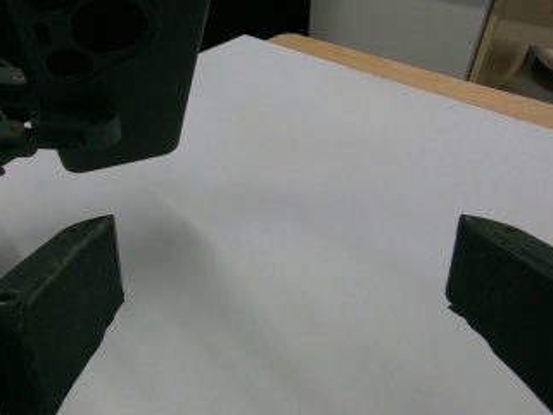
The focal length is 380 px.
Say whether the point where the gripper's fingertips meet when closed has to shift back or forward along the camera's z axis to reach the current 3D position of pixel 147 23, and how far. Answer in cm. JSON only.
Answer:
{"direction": "forward", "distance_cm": 3.2}

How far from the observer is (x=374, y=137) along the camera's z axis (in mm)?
377

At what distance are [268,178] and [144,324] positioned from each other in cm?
16.2

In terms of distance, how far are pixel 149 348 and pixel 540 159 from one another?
353mm

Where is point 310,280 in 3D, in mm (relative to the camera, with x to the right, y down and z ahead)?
(22, 49, 254)

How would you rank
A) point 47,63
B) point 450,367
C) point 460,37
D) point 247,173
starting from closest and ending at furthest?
point 47,63 < point 450,367 < point 247,173 < point 460,37

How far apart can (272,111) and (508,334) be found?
1.211 ft

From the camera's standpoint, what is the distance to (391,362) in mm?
214

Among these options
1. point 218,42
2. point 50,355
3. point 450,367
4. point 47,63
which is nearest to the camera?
point 50,355

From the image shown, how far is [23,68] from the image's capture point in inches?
5.97

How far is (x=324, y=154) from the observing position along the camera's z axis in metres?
0.358

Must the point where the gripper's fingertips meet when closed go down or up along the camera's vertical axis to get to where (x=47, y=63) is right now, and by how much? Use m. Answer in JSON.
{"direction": "up", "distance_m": 0.065}

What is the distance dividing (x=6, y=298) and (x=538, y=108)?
529mm

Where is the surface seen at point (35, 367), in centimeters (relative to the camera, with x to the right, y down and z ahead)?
(-4.0, 2.7, 5.9)

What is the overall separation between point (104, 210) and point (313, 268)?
183 mm

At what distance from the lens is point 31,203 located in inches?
12.60

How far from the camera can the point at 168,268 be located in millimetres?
265

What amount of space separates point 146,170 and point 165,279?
13.4cm

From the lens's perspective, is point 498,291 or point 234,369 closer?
point 498,291

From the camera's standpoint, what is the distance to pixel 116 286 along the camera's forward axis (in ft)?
0.293

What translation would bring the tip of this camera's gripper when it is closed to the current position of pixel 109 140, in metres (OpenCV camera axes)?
(-0.087, -0.041, 0.074)

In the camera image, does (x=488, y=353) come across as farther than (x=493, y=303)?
Yes

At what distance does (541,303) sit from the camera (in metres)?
0.073

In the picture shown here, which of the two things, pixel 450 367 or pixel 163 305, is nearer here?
pixel 450 367

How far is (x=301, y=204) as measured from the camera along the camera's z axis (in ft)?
1.014

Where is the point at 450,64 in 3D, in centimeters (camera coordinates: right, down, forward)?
(63.3, -52.3, 141.4)

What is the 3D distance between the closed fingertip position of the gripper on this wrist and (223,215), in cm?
19.5
